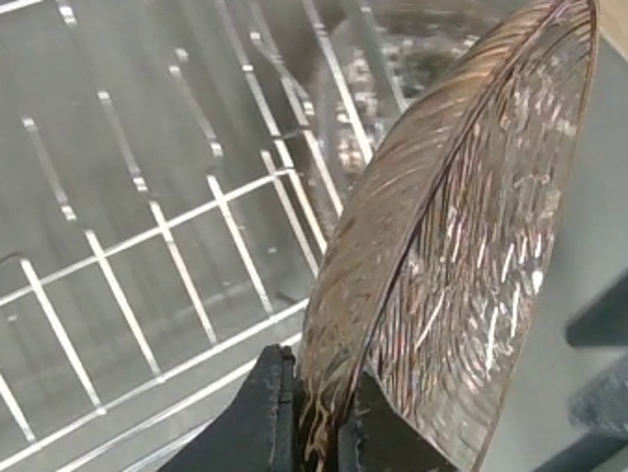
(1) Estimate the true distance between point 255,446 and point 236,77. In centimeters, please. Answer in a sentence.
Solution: In the real scene, point 255,446 and point 236,77 are separated by 30.0cm, point to point.
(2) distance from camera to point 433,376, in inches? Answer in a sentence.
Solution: Point 433,376 sits 7.0in from the camera.
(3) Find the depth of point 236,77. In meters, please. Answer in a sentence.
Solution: The depth of point 236,77 is 0.370m.
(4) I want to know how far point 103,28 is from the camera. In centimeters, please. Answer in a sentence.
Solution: Looking through the camera, point 103,28 is about 34.2cm away.
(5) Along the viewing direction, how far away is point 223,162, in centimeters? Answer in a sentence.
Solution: Point 223,162 lies at roughly 36.6cm from the camera.
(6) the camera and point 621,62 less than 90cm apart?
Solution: Yes
